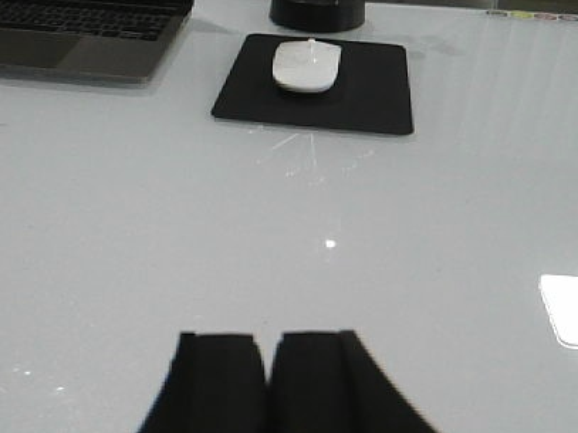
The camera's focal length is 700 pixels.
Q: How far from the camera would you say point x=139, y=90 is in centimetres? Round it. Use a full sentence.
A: The z-distance from the camera to point x=139, y=90 is 60 cm.
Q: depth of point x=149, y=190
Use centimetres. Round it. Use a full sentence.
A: Point x=149, y=190 is at a depth of 47 cm.
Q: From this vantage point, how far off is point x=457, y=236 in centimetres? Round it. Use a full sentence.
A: In this image, the depth of point x=457, y=236 is roughly 45 cm.
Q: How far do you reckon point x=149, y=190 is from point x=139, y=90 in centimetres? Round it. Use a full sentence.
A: The 3D distance between point x=149, y=190 and point x=139, y=90 comes to 17 cm.
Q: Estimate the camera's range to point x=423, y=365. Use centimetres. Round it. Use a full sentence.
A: The camera sees point x=423, y=365 at a depth of 35 cm.
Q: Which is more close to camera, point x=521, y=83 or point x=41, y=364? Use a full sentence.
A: Of point x=41, y=364 and point x=521, y=83, the one nearer the lens is point x=41, y=364.
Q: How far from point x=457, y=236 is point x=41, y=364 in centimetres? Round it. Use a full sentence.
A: distance from point x=41, y=364 to point x=457, y=236 is roughly 26 cm
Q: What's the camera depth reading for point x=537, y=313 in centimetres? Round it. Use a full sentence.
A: In camera coordinates, point x=537, y=313 has a depth of 39 cm.
